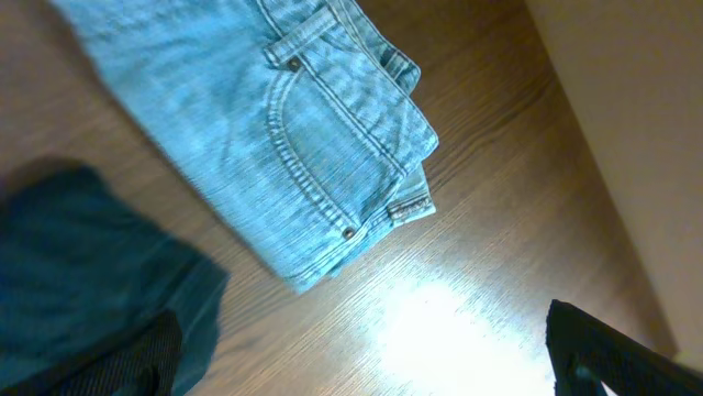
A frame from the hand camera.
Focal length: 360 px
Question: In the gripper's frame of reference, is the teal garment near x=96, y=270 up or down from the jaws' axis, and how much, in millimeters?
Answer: 48 millimeters down.

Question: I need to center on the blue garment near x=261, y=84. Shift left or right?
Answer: Left.

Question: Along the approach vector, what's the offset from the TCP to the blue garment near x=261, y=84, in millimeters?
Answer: 151 millimeters.

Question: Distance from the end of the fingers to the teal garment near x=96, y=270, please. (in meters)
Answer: 0.17 meters.

